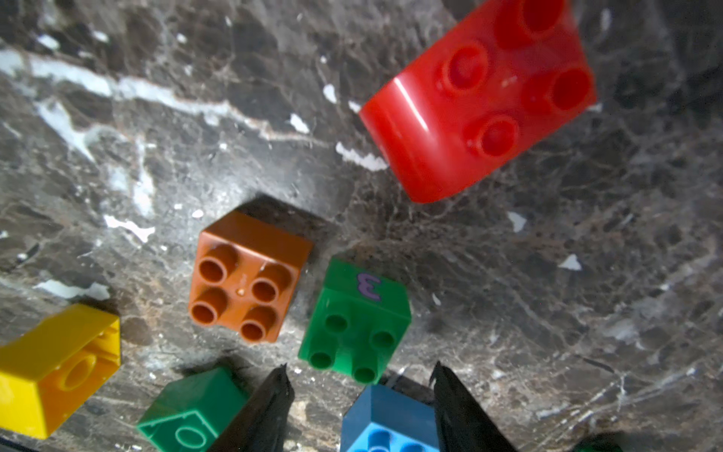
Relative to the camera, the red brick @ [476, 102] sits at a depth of 2 in.
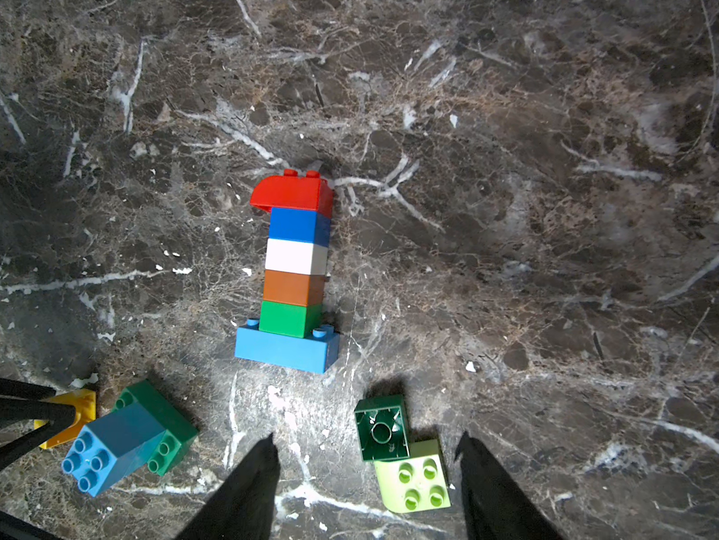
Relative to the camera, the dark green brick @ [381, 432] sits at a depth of 8 in.
